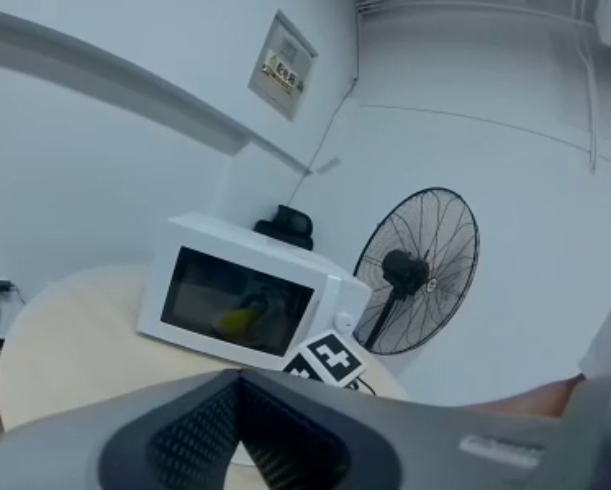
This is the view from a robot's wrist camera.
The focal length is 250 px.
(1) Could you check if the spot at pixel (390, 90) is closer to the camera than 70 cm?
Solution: no
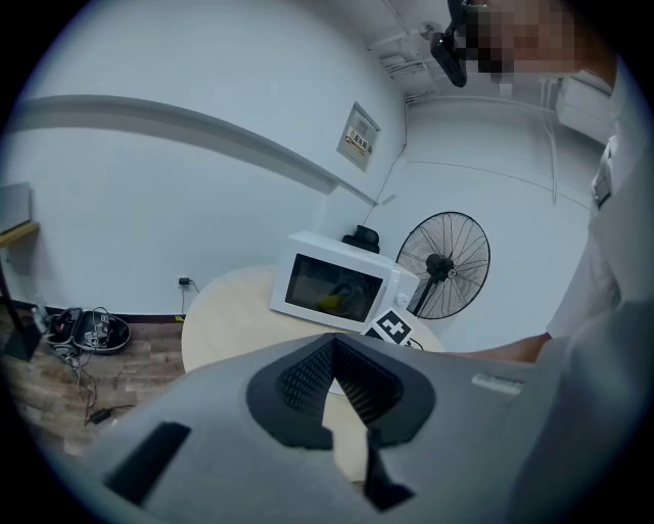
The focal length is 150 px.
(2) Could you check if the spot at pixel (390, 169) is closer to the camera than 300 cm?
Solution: yes
